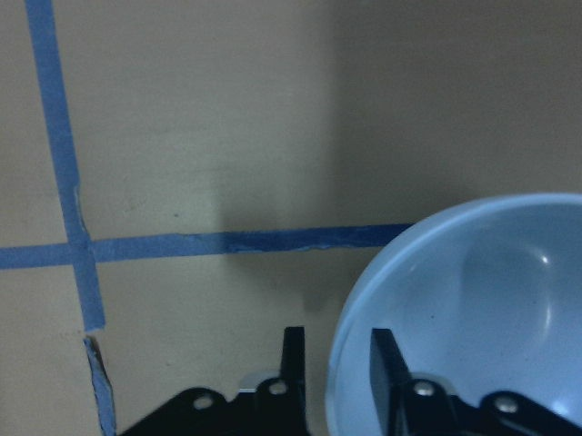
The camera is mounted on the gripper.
Operator: So how far away from us is the point at <75, 163> in this picture?
Robot: 17.8 centimeters
Operator: What's the z-distance of the point at <222, 269> from the camera?
Robot: 19.1 centimeters
Operator: Depth estimate for the point at <315, 18>, please.
Robot: 16.7 centimeters
Operator: Please report the distance between the lens and the point at <484, 365>.
Robot: 18.8 centimeters
Operator: I'd like the distance from the camera to the point at <516, 134>.
Robot: 17.9 centimeters
Operator: I'm wondering how far the point at <36, 92> is from the point at <516, 134>.
Robot: 20.0 centimeters
